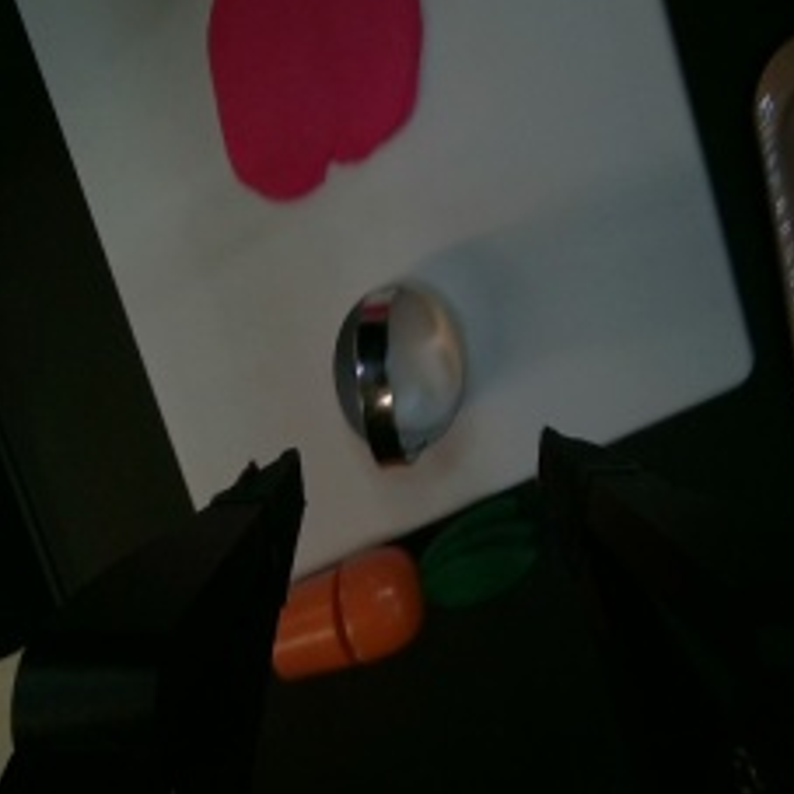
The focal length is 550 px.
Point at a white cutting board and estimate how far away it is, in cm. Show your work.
Location: (547, 176)
Edges: (115, 279), (679, 81)
Apparent size = √((679 − 115)² + (279 − 81)²) = 598 px
True size ≈ 27.3 cm
Distance from the camera = focal length × true size / apparent size = 550 × 27.3 / 598 = 25.1 cm
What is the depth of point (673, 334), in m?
0.24
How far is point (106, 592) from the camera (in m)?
0.08
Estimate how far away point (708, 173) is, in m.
0.22
